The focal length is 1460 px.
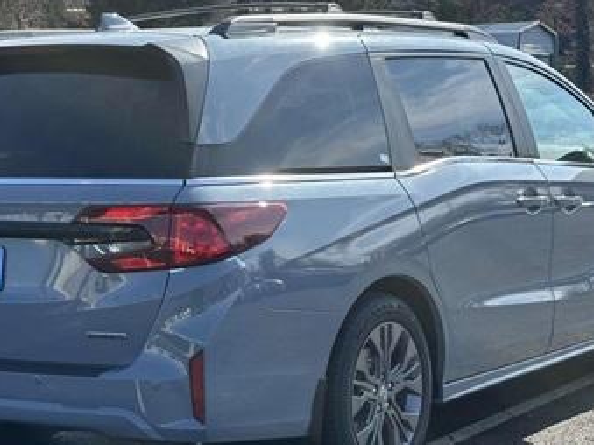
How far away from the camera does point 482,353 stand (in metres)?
6.40

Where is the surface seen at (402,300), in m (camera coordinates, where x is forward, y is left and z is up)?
(5.89, -0.42, -0.31)

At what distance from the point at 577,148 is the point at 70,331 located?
3.42m

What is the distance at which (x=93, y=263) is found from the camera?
16.3 ft

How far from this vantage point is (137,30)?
19.1ft

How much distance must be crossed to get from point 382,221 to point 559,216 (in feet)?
5.39

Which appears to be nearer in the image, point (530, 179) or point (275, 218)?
point (275, 218)

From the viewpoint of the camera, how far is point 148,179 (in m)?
5.04

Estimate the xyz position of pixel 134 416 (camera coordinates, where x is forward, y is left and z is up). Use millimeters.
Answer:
(4914, 549, -652)

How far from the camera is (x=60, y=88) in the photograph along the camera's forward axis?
5.38 metres

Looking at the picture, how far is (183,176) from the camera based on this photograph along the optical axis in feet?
16.5

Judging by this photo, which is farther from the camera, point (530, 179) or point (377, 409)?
point (530, 179)

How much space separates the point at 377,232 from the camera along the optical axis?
5.62 metres

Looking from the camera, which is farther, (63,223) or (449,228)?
(449,228)

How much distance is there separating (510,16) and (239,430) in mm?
69824

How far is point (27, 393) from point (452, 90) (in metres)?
2.53

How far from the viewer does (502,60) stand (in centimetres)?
708

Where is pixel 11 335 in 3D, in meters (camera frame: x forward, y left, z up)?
(5.09, 1.00, -0.40)

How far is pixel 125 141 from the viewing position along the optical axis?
5162mm

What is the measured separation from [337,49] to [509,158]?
1.25 m

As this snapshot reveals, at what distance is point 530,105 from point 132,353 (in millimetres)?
3017
